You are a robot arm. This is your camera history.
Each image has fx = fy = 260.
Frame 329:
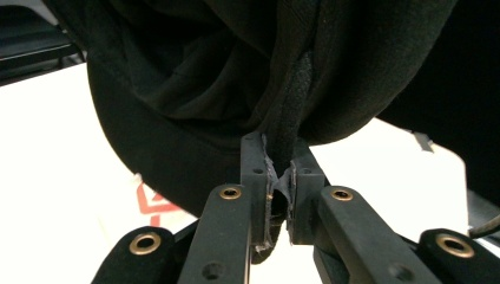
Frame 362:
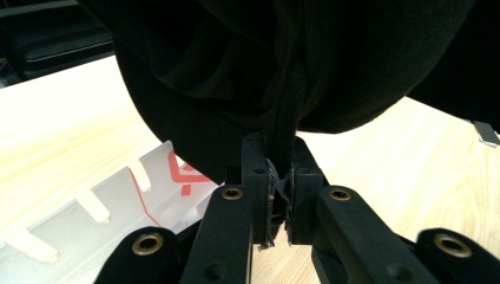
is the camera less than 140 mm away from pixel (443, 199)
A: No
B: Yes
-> A
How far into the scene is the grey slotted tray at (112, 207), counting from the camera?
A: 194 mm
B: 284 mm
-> A
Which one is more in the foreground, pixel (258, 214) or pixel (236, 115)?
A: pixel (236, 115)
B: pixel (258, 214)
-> B
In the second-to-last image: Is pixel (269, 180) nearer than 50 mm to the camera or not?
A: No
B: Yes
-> A
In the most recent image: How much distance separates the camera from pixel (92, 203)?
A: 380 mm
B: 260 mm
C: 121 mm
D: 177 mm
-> D
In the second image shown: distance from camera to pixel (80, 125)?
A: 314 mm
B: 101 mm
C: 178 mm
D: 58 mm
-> A
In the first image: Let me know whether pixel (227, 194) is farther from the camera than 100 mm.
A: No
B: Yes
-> A
